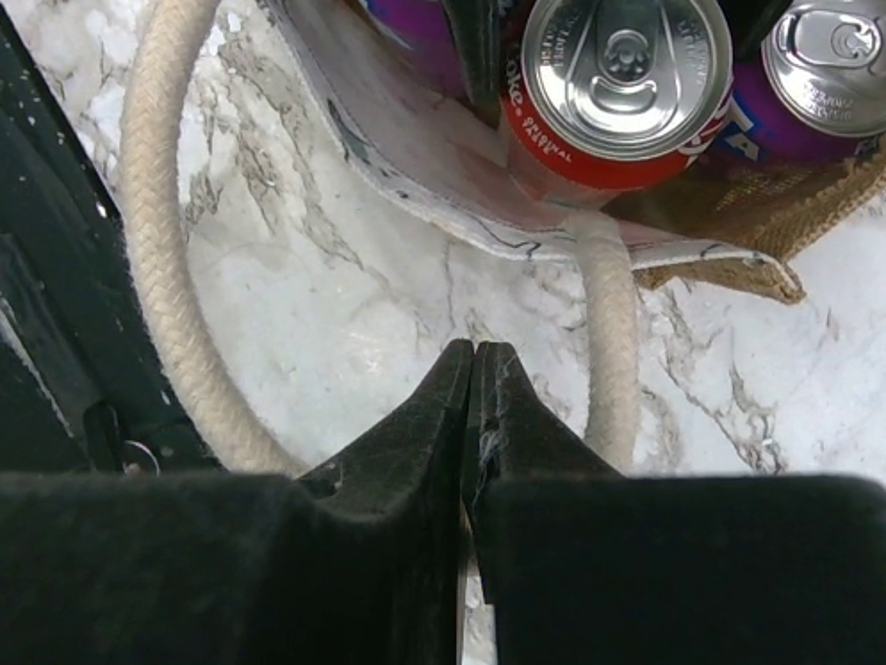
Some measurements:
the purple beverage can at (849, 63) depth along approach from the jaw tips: 86 millimeters
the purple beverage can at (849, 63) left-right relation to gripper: right
